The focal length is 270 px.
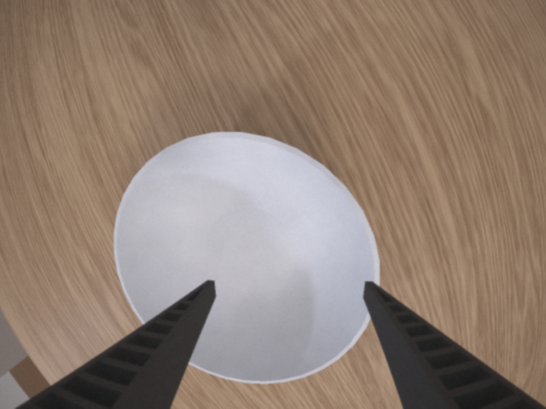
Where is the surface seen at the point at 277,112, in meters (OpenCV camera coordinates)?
(0.003, -0.063, 0.179)

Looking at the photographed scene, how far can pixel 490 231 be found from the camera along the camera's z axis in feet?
0.550

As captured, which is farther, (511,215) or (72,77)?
(72,77)

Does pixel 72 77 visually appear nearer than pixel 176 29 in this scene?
No

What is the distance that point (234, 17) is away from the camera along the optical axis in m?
0.169

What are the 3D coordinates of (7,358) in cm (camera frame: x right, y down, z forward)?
(-206.0, 118.7, 114.3)

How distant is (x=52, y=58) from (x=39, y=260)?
250mm

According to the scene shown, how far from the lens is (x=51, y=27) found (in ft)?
0.640

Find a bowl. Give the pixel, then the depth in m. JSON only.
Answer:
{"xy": [254, 251], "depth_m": 0.199}

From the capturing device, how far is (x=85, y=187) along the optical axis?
22.1 centimetres

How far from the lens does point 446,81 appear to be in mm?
153

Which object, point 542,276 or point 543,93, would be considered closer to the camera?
point 543,93

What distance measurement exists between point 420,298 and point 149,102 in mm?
268

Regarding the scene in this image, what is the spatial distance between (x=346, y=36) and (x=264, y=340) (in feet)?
0.759

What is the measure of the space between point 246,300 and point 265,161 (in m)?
0.114

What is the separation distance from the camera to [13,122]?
23.0 centimetres

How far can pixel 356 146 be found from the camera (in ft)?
0.575

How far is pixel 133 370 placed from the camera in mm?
51
